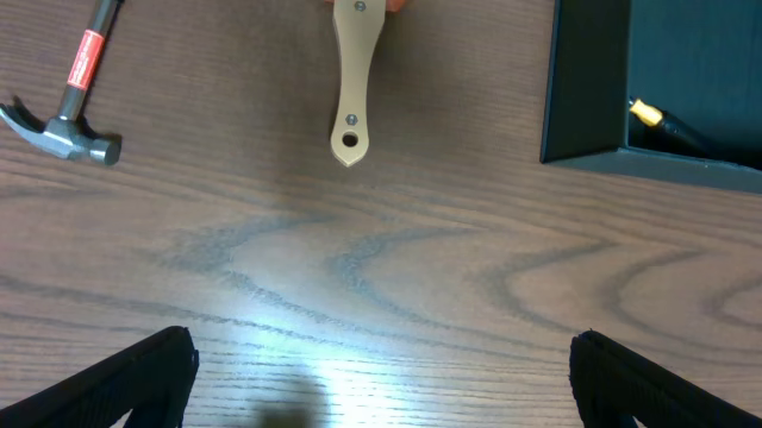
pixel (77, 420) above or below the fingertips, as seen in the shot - Below.
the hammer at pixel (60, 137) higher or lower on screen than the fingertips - Higher.
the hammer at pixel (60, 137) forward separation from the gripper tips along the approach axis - 15.2 centimeters.
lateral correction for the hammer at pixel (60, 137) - Left.
